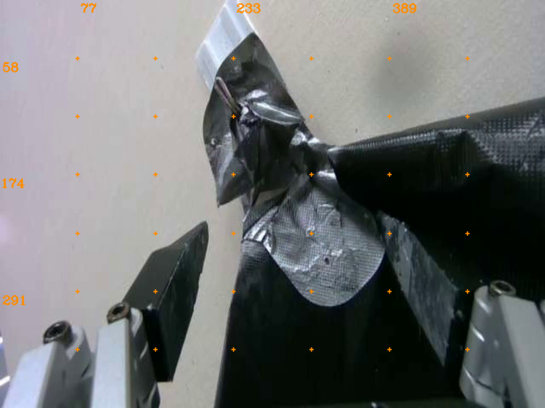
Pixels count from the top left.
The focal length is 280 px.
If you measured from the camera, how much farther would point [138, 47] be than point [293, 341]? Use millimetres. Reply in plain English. My estimate is 99 mm.
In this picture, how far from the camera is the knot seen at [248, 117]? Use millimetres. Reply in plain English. About 134 mm from the camera.
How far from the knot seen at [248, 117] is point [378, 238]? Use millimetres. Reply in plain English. Best guess: 73 mm.
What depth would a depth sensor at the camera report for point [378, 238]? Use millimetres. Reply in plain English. Maybe 111 mm.
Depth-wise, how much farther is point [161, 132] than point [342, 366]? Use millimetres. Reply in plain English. Roughly 101 mm farther from the camera.
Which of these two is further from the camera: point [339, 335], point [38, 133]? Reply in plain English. Point [38, 133], it's more distant.
